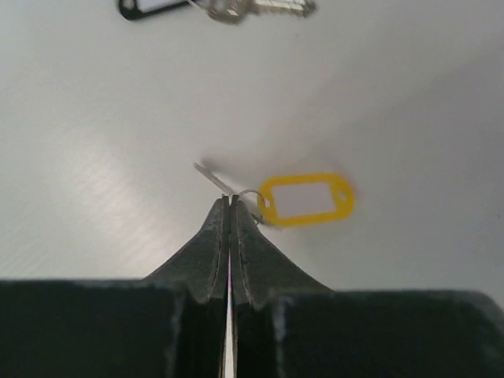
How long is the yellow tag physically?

45 mm

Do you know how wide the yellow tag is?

24 mm

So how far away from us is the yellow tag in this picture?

183 mm

